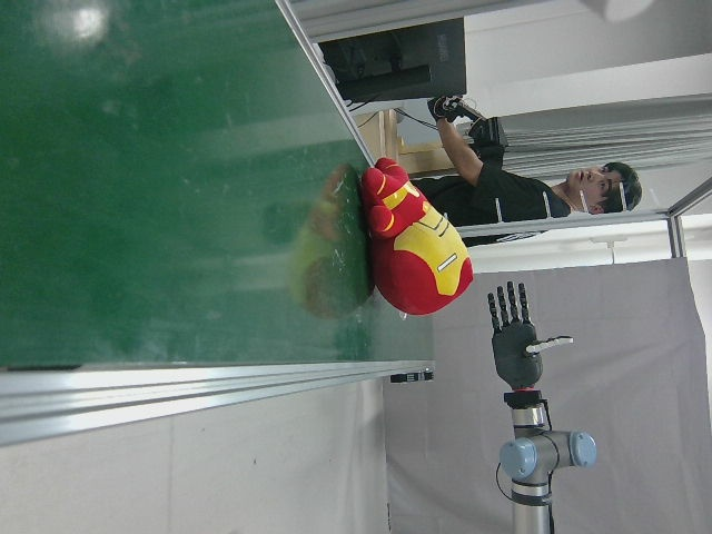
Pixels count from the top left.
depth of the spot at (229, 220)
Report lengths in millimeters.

Depth: 266 mm.

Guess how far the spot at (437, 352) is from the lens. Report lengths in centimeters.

It's about 171 cm away.

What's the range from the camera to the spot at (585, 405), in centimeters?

About 156 cm from the camera.

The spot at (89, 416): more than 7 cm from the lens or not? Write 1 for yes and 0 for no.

1

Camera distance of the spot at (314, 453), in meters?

Looks like 1.00 m.

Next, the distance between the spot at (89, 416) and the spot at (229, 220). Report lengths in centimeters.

Straight line: 13 cm.

